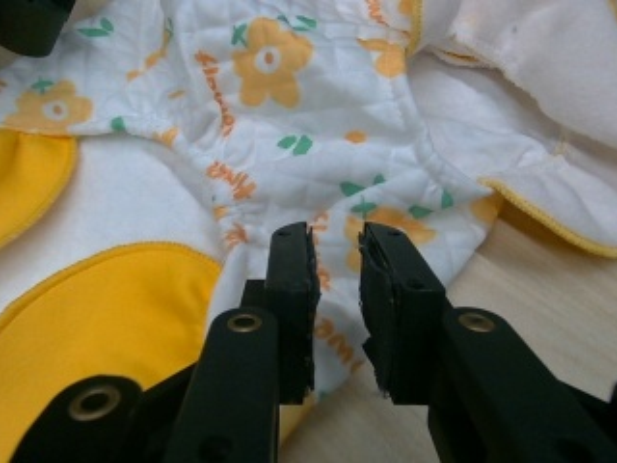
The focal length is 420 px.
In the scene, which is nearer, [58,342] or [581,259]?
[58,342]

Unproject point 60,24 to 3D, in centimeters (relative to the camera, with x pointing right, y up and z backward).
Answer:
(-9.0, 7.6, -14.9)

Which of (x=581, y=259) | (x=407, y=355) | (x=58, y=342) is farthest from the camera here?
(x=581, y=259)

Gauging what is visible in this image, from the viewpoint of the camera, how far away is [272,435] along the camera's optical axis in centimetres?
4.8

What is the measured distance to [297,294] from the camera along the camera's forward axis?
0.072 meters

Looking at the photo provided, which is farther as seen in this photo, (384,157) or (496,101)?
(496,101)

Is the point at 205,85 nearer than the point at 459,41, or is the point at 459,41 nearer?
the point at 205,85

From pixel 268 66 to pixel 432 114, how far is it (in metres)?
0.070

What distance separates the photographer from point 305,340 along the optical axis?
0.074 metres

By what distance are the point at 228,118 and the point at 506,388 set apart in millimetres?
122

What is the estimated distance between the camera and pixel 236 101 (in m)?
0.147

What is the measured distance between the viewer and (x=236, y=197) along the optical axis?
0.397ft

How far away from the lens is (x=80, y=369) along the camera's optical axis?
11.5 centimetres

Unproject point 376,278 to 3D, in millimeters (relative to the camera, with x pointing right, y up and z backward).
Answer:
(13, -9, -83)

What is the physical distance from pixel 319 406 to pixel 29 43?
0.163 m

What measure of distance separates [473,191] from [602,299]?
55 millimetres

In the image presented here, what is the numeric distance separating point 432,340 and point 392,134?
0.234 feet

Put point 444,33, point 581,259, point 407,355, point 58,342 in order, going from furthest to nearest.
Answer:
point 444,33, point 581,259, point 58,342, point 407,355

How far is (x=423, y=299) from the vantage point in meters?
0.071

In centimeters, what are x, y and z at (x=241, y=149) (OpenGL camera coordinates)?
(-2.2, 2.7, -13.9)

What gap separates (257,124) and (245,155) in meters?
0.014

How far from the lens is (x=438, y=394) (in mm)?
71

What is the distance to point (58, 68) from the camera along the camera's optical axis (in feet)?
0.551
